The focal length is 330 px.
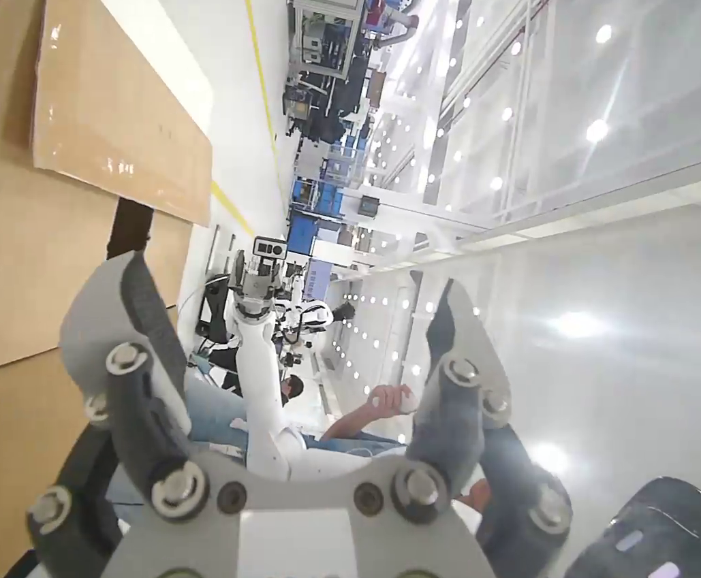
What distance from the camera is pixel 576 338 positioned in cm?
395.1

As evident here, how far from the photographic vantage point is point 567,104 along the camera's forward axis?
4645mm

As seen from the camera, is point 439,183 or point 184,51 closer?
point 184,51

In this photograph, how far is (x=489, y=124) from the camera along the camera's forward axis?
6503 mm

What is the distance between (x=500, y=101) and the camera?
625.7 cm

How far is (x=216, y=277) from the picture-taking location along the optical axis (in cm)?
325.3

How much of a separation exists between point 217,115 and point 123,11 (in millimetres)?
2353

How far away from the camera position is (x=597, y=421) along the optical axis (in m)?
3.493

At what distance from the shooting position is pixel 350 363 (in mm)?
8338

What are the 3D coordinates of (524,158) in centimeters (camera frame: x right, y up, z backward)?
(279.1, 209.0, -541.7)

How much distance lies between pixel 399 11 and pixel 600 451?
559.2 cm

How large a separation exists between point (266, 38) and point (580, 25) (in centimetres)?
462.2

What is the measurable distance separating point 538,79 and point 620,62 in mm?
1547

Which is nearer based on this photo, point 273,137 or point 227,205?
point 227,205

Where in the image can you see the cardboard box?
(78, 122)

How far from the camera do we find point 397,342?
25.110ft

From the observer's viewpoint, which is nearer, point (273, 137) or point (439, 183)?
point (273, 137)

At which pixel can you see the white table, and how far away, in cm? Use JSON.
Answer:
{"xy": [129, 7], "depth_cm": 38.8}

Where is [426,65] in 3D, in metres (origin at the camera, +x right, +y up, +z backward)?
(1.704, 4.913, -7.052)
